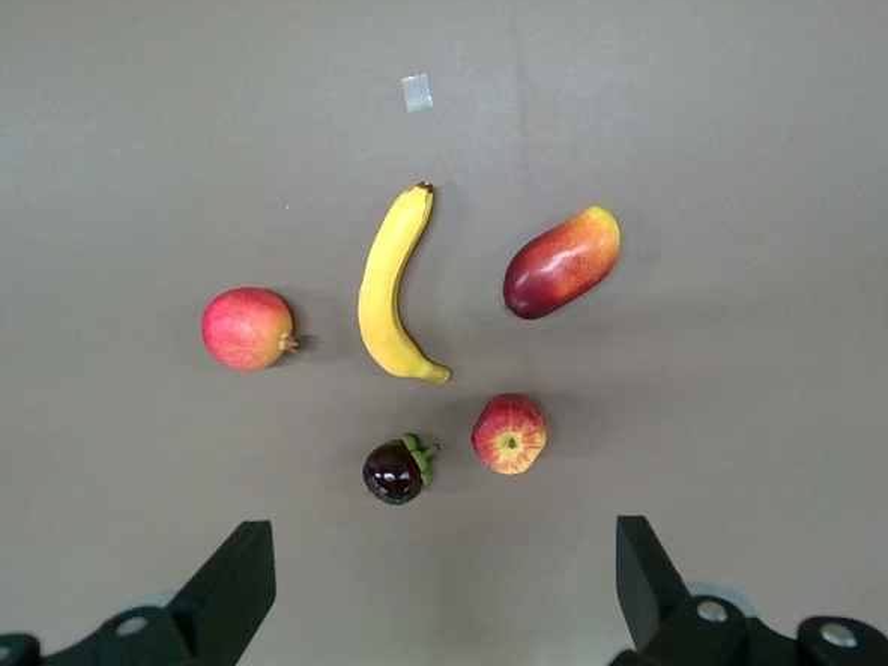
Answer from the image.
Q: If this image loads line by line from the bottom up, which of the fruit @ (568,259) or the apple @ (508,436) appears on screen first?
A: The apple
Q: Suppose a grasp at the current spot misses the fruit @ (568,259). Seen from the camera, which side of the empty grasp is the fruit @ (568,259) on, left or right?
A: Right
